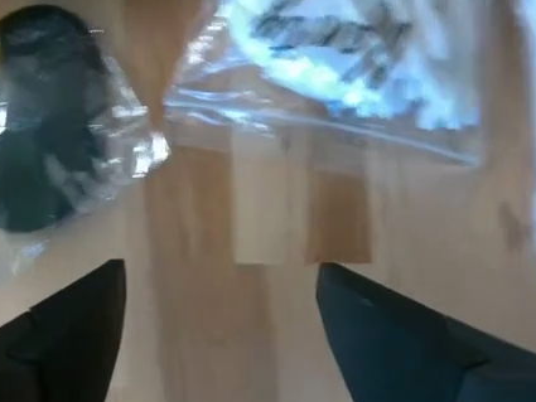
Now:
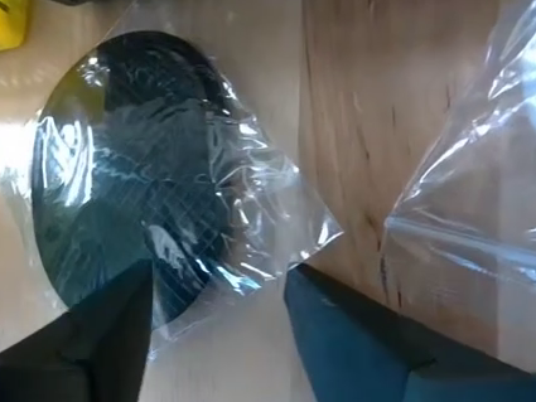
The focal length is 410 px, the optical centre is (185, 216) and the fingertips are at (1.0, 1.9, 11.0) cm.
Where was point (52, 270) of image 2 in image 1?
out of view
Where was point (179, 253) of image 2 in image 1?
[62, 173]
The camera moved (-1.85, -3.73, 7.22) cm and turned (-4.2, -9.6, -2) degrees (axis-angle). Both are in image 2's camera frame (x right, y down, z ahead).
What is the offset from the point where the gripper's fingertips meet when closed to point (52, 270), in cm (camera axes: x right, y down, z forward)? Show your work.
Same point in image 1: out of view, so can't triangulate
Depth by eye ~ 11.8 cm
Right of the camera = (x - centre x) * depth / focal length = (52 - 185) * 11.8 / 410 = -3.8 cm
Down from the camera = (y - centre y) * depth / focal length = (270 - 216) * 11.8 / 410 = 1.6 cm
Offset = (right, down, depth) - fingertips = (-3.8, 1.6, 11.8) - (1.0, 1.9, 11.0) = (-4.8, -0.3, 0.8) cm
Between the fingers? maybe
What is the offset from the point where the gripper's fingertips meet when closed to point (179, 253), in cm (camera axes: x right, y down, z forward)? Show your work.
Same point in image 1: (62, 173)
Lens distortion: small
With the camera's turn undone = (62, 173) rotated by (4.2, 9.6, 2) degrees = (135, 141)
Shift in y = 141 - 253 = -112 px
Pixels from centre = 141 - 216 = -75 px
Depth = (focal length * move down - pixels from centre * move ahead) / shift = (410 * (-3.73) - (-75) * 7.22) / (-112) = (-1529.3 - (-541.5)) / (-112) = -987.8 / (-112) = 8.8 cm
Right of the camera = (x - centre x) * depth / focal length = (179 - 185) * 8.8 / 410 = -0.1 cm
Down from the camera = (y - centre y) * depth / focal length = (253 - 216) * 8.8 / 410 = 0.8 cm
Offset = (right, down, depth) - fingertips = (-0.1, 0.8, 8.8) - (1.0, 1.9, 11.0) = (-1.1, -1.1, -2.2) cm
Between the fingers? maybe
